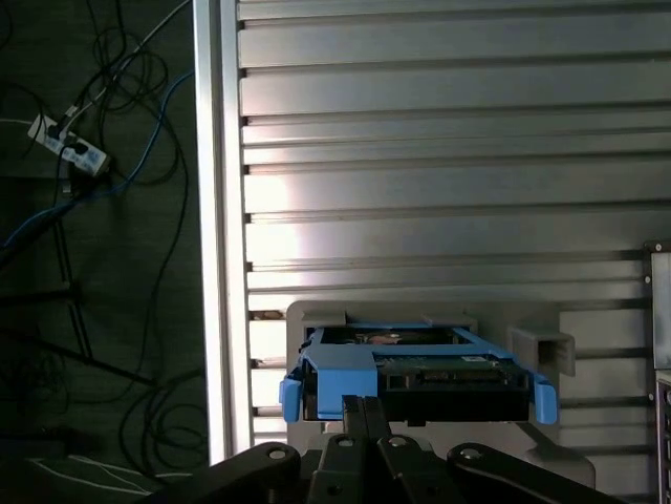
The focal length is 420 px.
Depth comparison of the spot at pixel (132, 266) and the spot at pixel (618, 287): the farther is the spot at pixel (132, 266).
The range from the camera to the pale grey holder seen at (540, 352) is 31.7cm.
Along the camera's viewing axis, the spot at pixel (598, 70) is 33.1cm out.
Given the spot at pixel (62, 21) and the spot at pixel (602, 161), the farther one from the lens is the spot at pixel (62, 21).
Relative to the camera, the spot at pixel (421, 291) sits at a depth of 33.8cm.
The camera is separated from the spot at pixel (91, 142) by 115.9cm.
